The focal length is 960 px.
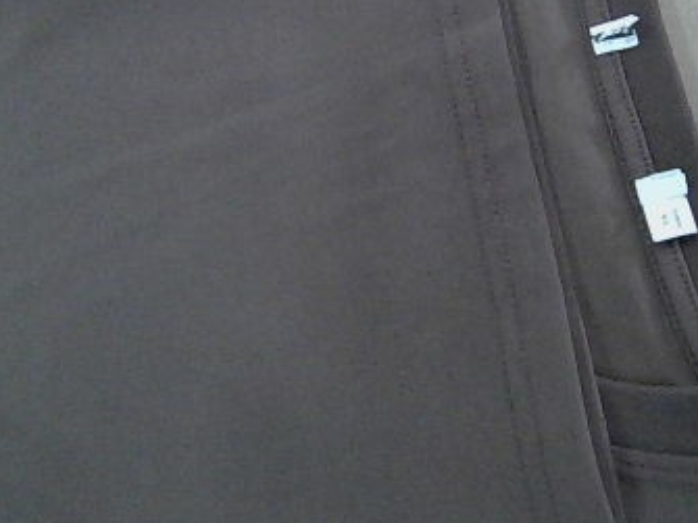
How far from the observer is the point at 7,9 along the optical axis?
0.383 meters

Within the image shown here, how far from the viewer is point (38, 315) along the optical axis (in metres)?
0.343

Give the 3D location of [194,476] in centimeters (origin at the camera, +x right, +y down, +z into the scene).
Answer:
(-4.5, 6.4, 30.3)

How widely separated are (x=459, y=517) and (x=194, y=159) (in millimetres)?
146

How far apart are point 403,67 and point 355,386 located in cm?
10.0

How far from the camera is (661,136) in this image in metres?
0.260

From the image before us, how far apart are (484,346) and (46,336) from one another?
154 mm

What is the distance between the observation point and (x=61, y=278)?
342 millimetres

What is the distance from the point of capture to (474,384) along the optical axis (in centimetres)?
27.0

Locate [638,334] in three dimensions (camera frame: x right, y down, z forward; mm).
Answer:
(77, 20, 252)

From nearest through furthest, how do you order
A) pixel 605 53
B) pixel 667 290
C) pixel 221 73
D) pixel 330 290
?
pixel 667 290
pixel 605 53
pixel 330 290
pixel 221 73

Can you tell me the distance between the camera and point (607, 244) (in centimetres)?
26.0

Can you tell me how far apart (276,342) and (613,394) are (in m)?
0.104

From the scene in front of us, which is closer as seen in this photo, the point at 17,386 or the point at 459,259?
the point at 459,259

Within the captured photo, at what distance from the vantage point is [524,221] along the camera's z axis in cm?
27.2

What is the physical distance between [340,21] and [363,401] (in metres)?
0.123

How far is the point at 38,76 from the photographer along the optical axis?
1.208ft

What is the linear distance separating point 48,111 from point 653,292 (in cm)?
22.8

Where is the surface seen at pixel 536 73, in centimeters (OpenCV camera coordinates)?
(5.6, -5.6, 28.0)

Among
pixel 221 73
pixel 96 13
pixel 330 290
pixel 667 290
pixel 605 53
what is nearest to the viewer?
pixel 667 290

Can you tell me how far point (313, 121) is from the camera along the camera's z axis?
311 mm

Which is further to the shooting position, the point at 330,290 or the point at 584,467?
the point at 330,290
